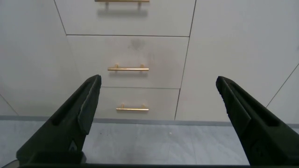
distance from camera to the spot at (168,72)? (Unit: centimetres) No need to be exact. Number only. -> 57
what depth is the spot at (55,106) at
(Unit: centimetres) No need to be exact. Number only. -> 72
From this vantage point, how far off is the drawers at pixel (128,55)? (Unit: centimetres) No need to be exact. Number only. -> 53
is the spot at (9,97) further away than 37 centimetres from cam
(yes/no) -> yes
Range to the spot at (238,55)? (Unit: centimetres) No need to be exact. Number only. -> 53
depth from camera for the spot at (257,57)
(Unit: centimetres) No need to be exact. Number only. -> 53
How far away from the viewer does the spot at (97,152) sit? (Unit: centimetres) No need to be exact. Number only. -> 74
